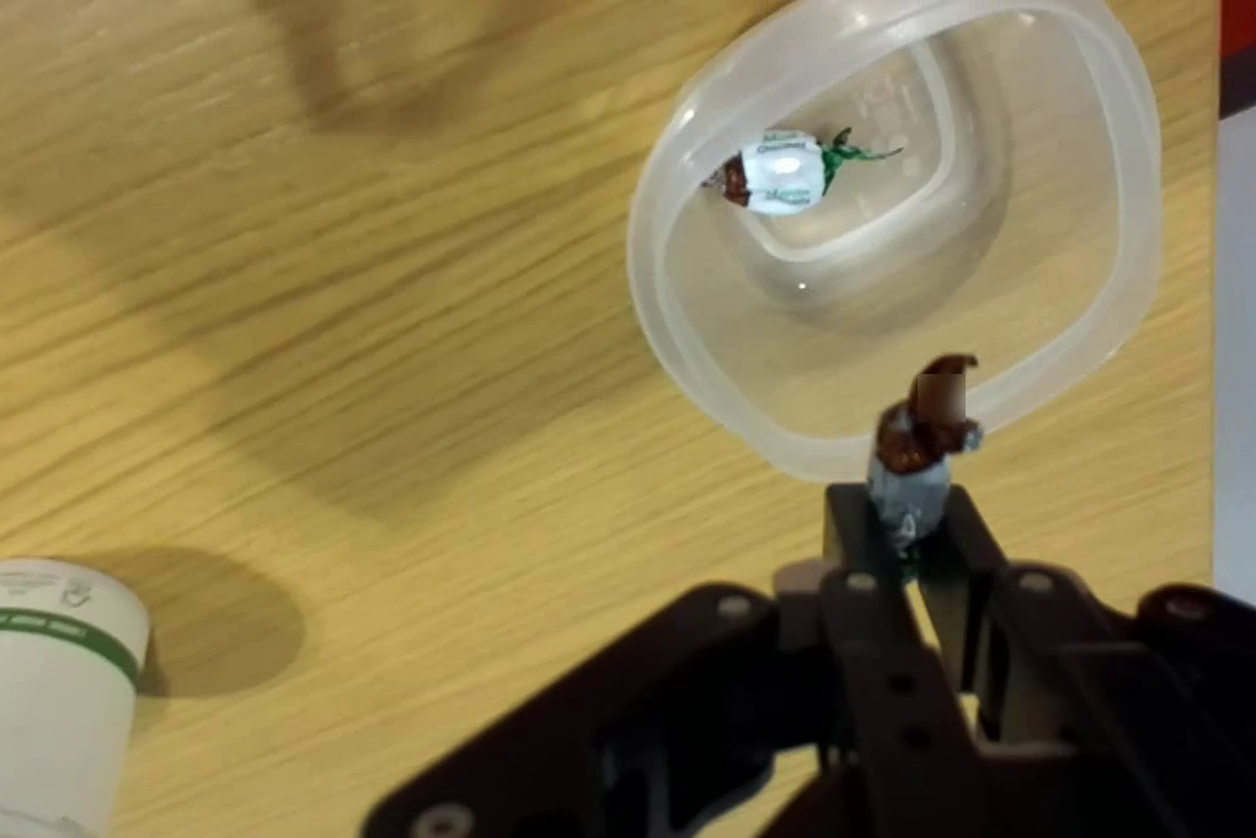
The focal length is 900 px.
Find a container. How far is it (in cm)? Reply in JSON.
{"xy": [972, 247], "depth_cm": 29.5}
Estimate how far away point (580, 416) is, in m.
0.309
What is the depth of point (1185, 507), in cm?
41.6
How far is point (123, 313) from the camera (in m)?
0.253
